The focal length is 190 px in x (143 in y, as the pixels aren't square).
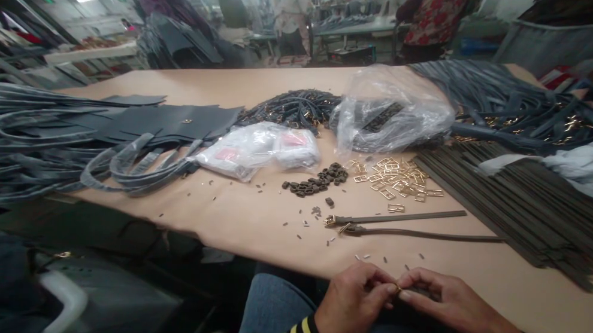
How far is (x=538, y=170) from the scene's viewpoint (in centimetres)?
31.3

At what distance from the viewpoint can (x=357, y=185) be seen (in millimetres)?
402

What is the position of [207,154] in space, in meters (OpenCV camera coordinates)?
(-0.232, -0.040, 0.527)

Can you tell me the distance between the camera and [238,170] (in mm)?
470

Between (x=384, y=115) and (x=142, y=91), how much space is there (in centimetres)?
182.6

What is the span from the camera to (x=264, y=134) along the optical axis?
48.9 cm

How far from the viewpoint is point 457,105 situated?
0.60 metres

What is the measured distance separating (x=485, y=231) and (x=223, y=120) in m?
0.84

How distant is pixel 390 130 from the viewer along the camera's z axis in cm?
44.3

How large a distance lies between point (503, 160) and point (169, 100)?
1843mm

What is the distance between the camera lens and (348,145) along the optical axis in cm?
44.7

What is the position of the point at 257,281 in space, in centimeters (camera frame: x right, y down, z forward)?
(-7.1, 28.0, 33.7)

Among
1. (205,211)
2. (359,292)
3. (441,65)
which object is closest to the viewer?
(359,292)

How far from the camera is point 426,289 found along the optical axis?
21.0 cm

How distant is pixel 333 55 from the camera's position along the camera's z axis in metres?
2.14

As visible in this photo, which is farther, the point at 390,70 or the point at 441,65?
the point at 441,65

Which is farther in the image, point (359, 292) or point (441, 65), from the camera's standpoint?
point (441, 65)

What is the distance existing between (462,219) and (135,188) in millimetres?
698

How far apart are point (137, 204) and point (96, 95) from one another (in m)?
1.77

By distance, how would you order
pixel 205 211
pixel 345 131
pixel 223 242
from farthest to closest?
pixel 345 131 → pixel 205 211 → pixel 223 242

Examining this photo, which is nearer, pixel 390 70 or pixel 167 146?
pixel 390 70

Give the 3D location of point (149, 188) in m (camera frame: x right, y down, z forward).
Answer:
(-0.353, 0.074, 0.489)

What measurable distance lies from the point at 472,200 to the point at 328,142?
373 millimetres
